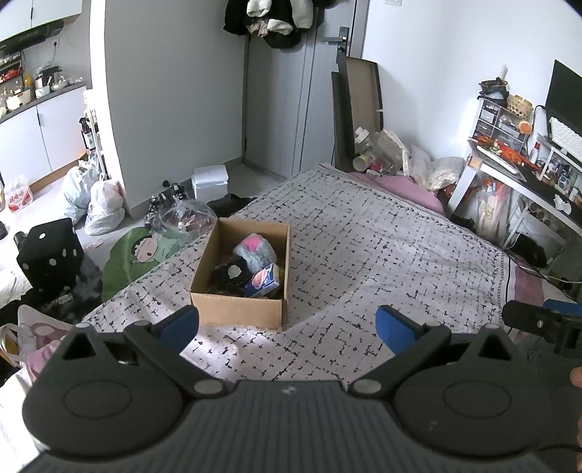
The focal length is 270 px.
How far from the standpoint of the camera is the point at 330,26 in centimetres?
98.4

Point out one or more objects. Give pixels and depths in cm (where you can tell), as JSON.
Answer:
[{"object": "dotted black cube", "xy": [51, 255]}, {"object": "cluttered table", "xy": [527, 175]}, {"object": "small blue-and-pink pack", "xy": [264, 283], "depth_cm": 43.4}, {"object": "bed", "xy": [382, 255], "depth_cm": 59.2}, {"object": "open cardboard box", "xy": [236, 309], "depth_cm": 39.0}]

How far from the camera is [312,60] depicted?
115.1 centimetres

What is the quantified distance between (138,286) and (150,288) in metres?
0.03

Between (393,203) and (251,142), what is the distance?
123.0 cm

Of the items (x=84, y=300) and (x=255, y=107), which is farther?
(x=255, y=107)

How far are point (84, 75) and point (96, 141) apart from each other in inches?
32.12

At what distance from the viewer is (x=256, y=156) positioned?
1734 mm

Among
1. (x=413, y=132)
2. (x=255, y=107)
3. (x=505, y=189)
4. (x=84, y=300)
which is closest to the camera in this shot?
(x=505, y=189)

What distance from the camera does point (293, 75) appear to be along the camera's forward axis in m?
1.26

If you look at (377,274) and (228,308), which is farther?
(377,274)

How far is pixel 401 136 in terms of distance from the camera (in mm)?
1106

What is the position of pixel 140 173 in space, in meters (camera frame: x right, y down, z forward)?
(-0.768, -0.362, 1.221)

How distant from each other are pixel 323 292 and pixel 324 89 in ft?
3.70

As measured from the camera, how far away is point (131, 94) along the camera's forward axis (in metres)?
0.95

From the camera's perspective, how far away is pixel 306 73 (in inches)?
47.82

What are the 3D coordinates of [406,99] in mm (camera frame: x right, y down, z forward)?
(522, -635, 996)

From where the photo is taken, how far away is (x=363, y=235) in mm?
639
